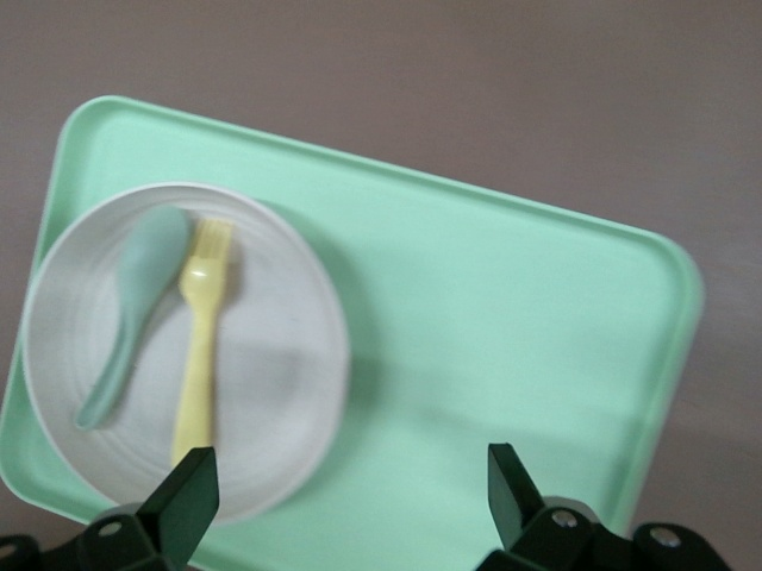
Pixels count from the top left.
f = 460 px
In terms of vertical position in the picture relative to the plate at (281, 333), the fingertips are further down.
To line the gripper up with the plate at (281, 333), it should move 4.8 centimetres to the left and 2.0 centimetres up.
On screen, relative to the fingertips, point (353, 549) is lower.
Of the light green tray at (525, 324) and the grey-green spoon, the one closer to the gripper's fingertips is the light green tray.
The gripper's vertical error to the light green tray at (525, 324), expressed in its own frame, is 2.9 centimetres up.
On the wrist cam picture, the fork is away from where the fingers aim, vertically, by 5.7 centimetres up.
